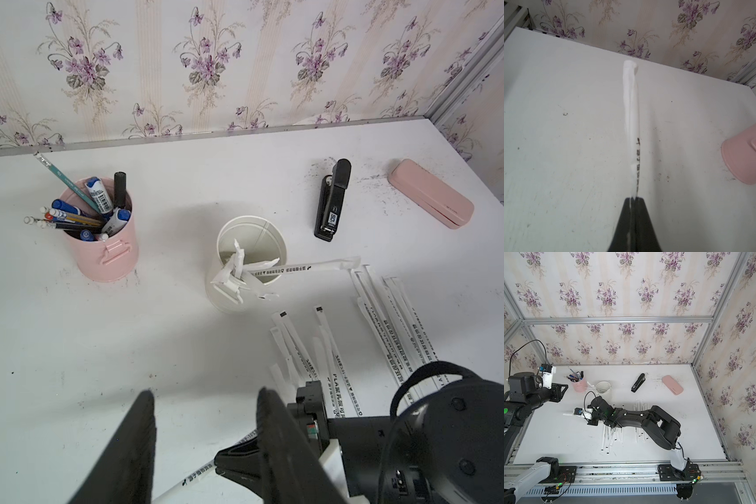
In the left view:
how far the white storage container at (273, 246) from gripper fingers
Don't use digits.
Thirty-three centimetres
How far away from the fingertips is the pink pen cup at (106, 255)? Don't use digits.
Thirty-one centimetres
